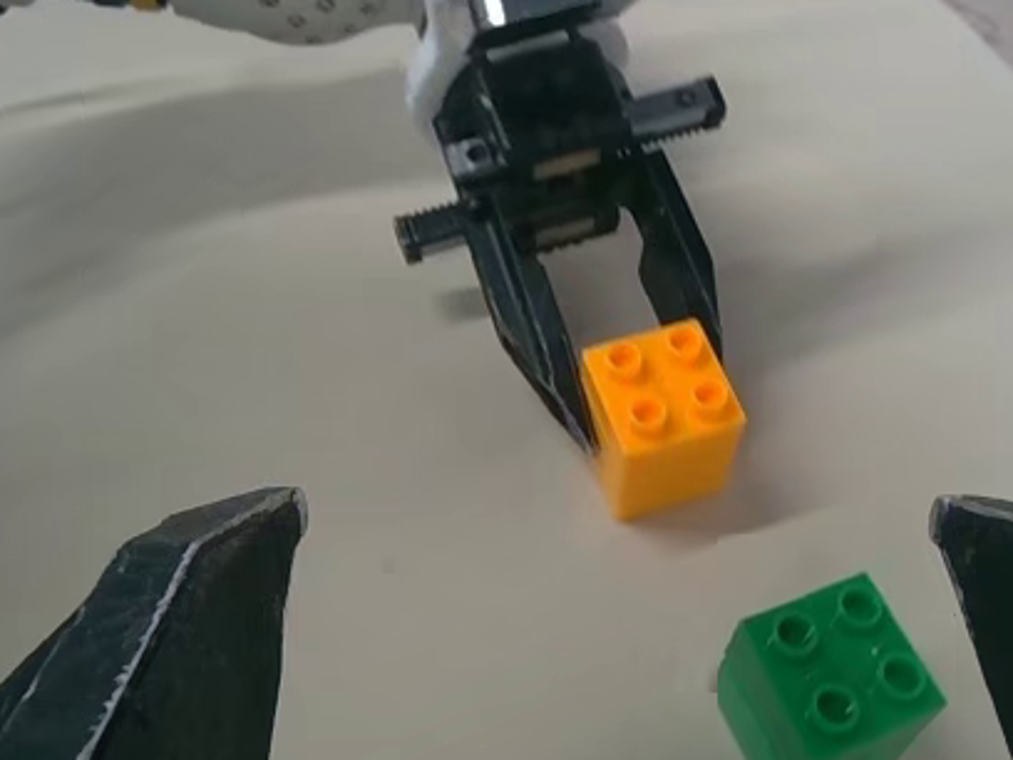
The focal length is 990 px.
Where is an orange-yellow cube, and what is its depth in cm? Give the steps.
Location: (661, 396)
Opposite edges: (640, 333), (686, 501)
Apparent size = sqrt((686 - 640)^2 + (501 - 333)^2) = 174 px
Physical size ≈ 4.3 cm
Depth = focal length * physical size / apparent size = 990 * 4.3 / 174 = 24.5 cm
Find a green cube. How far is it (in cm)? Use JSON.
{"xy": [825, 689], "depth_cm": 18.5}
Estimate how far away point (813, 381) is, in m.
0.27
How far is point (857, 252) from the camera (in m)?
0.30
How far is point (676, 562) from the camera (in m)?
0.24
